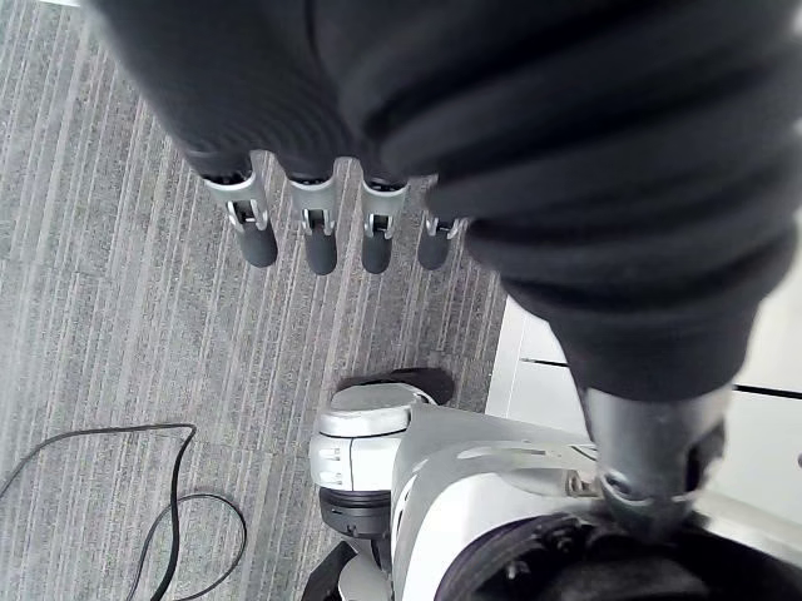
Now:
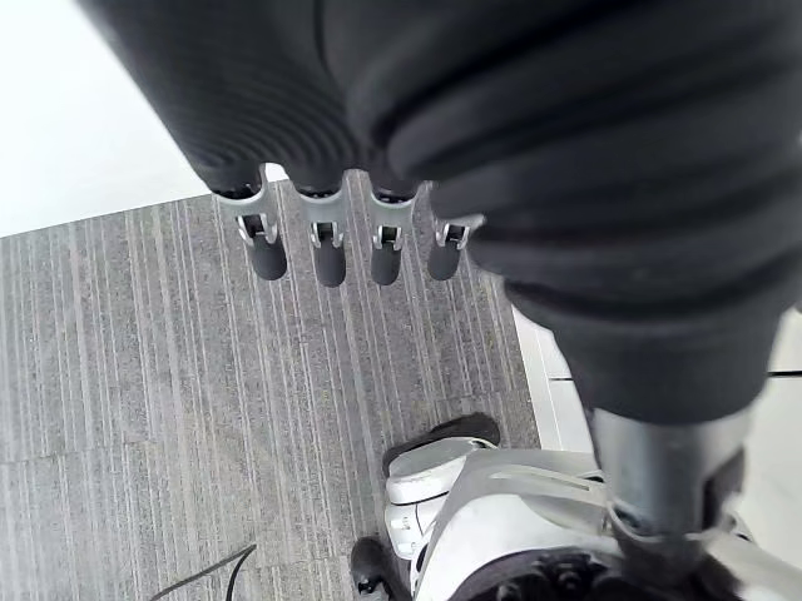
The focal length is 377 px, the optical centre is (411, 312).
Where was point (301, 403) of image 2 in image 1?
[277, 300]
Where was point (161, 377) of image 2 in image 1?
[137, 218]
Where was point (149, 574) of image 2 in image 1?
[65, 409]
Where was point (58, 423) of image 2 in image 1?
[8, 224]
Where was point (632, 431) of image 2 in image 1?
on the gripper
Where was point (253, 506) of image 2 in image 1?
[196, 380]
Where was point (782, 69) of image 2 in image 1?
on the gripper
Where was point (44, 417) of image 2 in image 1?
out of view
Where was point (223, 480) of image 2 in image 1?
[173, 344]
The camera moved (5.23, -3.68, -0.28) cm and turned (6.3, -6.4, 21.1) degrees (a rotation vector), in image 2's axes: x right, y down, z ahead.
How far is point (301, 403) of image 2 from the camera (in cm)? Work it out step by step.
In image 1: (277, 300)
Lens distortion: small
Without the rotation = (277, 300) rotated by (-6.3, 6.4, -21.1) degrees = (333, 381)
Disparity in x = 333 - 301 = 32 px
Pixels from centre = 333 - 411 = -78 px
Depth = (focal length · move right - pixels from centre · move ahead) / disparity = (377 · 5.23 - (-78) · (-0.28)) / 32 = (1971.71 - 21.84) / 32 = 1949.87 / 32 = 60.9 cm
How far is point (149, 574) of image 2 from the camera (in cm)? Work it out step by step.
In image 1: (65, 409)
Lens distortion: small
Without the rotation = (65, 409) rotated by (-6.3, 6.4, -21.1) degrees = (181, 552)
Disparity in x = 181 - 149 = 32 px
Pixels from centre = 181 - 411 = -230 px
Depth = (focal length · move right - pixels from centre · move ahead) / disparity = (377 · 5.23 - (-230) · (-0.28)) / 32 = (1971.71 - 64.4) / 32 = 1907.31 / 32 = 59.6 cm
